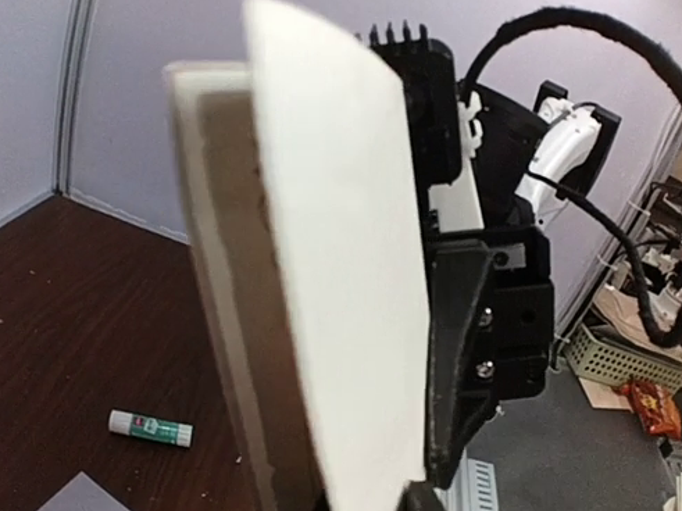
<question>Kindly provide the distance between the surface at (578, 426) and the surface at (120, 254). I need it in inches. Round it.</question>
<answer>31 inches</answer>
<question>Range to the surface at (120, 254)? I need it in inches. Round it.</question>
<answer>27 inches</answer>
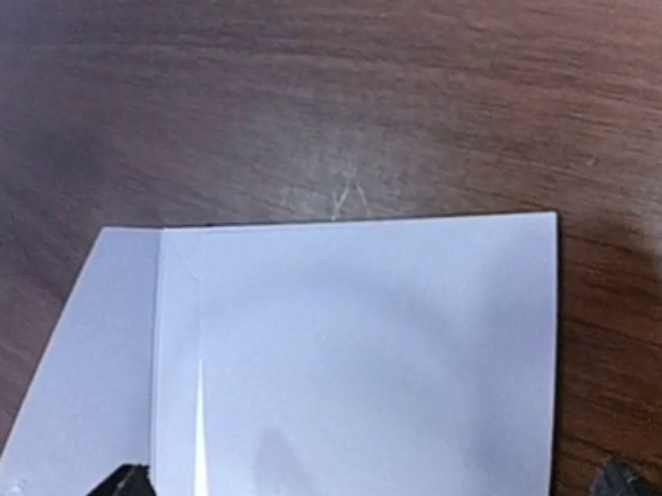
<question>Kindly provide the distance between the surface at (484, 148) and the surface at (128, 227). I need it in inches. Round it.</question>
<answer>4 inches</answer>
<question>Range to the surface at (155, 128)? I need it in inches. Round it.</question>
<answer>7 inches</answer>
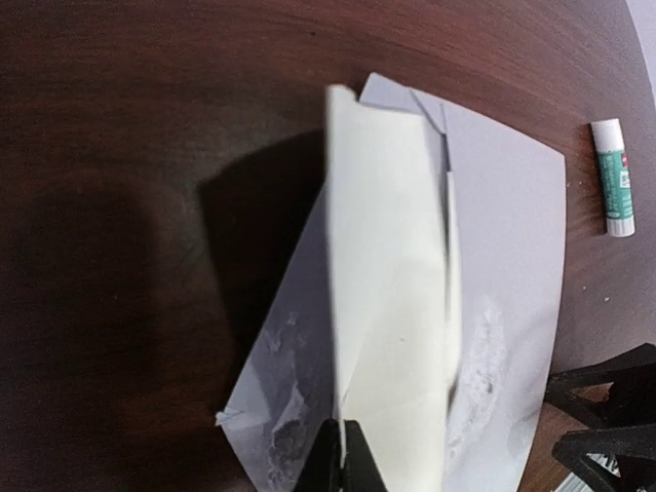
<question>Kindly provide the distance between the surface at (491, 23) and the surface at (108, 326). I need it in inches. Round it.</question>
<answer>8 inches</answer>
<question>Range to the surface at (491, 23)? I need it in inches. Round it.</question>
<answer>6 inches</answer>
